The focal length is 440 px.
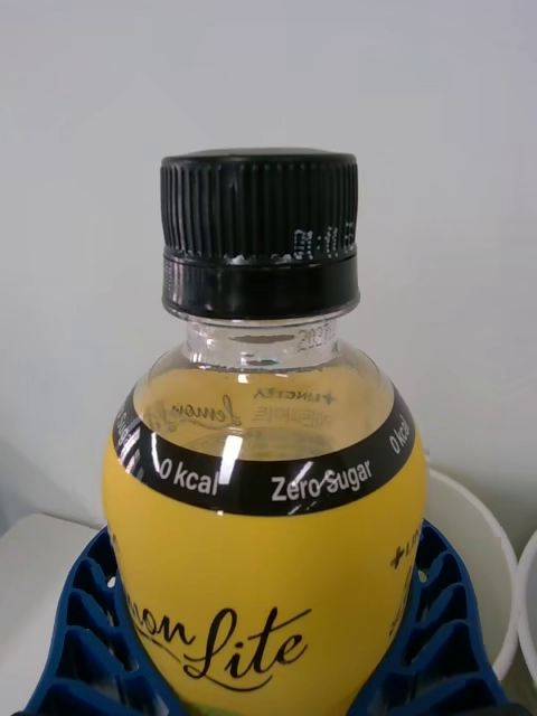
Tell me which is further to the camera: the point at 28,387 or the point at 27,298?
the point at 28,387

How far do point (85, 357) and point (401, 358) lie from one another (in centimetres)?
33.4

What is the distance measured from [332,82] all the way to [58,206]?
257mm

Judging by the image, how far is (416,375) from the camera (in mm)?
313

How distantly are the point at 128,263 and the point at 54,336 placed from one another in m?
0.160

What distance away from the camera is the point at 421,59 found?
0.218 meters

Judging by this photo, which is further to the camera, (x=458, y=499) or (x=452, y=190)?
(x=458, y=499)

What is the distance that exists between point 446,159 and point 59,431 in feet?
1.839

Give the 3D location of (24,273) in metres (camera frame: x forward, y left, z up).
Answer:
(0.443, 0.243, 0.089)

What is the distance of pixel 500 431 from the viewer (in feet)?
1.022

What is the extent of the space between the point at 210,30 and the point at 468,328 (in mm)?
239

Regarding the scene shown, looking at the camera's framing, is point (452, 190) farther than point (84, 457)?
No

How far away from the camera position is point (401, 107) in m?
0.232

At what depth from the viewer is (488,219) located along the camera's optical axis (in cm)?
24.2

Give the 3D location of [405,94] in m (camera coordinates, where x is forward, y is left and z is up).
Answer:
(0.228, -0.074, 0.140)

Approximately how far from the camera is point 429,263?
0.880ft

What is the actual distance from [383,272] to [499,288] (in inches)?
2.71

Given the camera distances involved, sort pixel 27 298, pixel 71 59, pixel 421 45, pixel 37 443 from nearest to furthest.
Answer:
pixel 421 45 < pixel 71 59 < pixel 27 298 < pixel 37 443

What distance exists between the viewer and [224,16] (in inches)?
9.84

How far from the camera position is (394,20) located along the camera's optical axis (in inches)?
8.43

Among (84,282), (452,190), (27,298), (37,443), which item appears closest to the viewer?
(452,190)

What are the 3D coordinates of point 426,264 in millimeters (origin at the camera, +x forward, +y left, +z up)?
(269, -100, 59)

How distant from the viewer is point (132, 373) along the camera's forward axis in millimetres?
456
